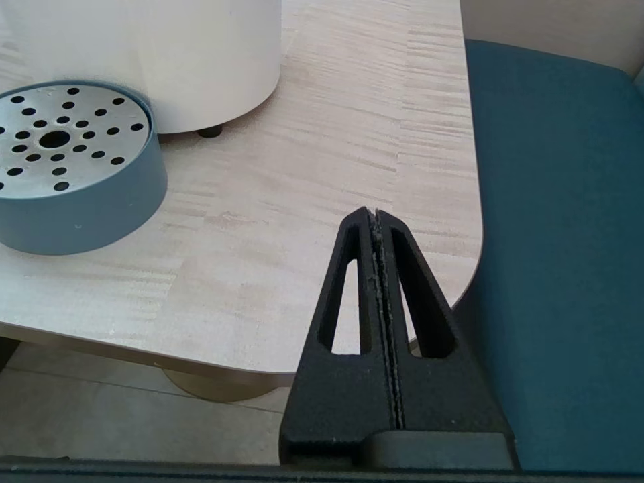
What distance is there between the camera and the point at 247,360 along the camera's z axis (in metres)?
0.232

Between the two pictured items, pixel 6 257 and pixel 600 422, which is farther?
pixel 600 422

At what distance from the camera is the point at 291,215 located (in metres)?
0.304

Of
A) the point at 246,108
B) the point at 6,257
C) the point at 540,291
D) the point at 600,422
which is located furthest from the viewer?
the point at 540,291

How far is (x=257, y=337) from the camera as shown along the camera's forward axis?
242 millimetres

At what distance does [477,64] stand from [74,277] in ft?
3.480

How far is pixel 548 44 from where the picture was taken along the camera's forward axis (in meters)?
1.213

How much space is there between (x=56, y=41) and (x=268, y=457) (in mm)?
845

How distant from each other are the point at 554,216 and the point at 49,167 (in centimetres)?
74.2

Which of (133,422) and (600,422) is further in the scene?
(133,422)

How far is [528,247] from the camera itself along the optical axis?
690mm

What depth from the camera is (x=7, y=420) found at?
91.5cm

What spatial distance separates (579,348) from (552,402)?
0.097 m

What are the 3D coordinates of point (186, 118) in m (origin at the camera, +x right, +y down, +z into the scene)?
(-0.104, -0.094, 0.330)

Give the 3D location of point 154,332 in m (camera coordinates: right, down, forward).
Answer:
(-0.093, 0.050, 0.239)

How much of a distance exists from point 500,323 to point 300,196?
0.423m

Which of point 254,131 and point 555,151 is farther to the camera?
point 555,151

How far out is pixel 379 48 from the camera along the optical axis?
1.534 feet

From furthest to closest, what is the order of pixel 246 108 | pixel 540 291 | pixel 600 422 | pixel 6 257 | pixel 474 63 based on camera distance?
pixel 474 63, pixel 540 291, pixel 600 422, pixel 246 108, pixel 6 257

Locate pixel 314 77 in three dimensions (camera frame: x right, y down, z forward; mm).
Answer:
(-7, -162, 425)

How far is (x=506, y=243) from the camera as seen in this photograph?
27.36 inches

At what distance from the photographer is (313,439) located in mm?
66

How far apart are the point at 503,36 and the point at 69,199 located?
1336mm
